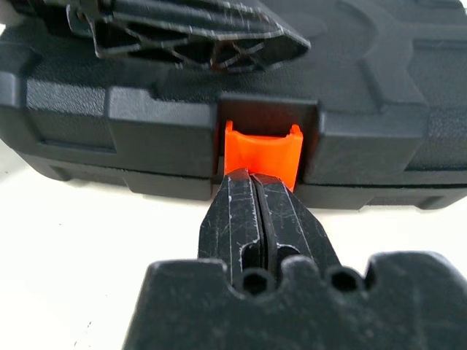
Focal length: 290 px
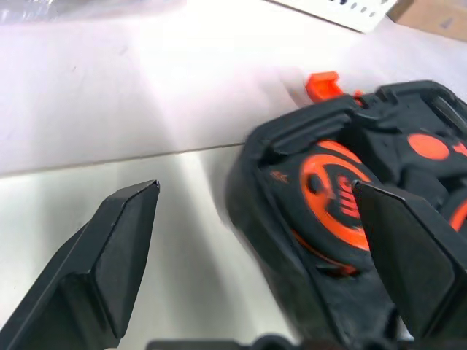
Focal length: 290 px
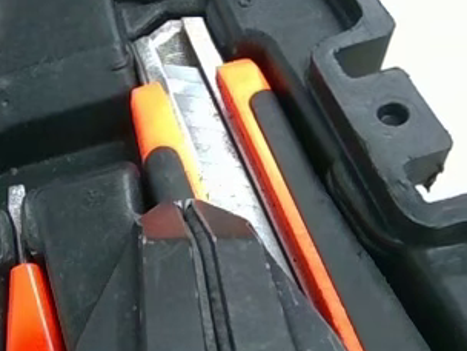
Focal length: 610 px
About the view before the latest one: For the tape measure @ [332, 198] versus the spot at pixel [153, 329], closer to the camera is the spot at pixel [153, 329].
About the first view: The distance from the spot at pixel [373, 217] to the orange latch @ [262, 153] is 3.3 inches.
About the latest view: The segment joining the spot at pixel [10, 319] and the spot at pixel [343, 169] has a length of 2.4 inches.
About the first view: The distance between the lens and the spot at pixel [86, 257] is 4.9 inches.
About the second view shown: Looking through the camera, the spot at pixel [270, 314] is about 4.5 inches away.
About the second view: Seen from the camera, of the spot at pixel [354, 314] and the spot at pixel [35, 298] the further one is the spot at pixel [354, 314].
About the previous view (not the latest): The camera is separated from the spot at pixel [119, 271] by 2.7 inches.
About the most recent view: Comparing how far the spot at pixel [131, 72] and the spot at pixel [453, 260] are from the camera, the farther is the spot at pixel [131, 72].
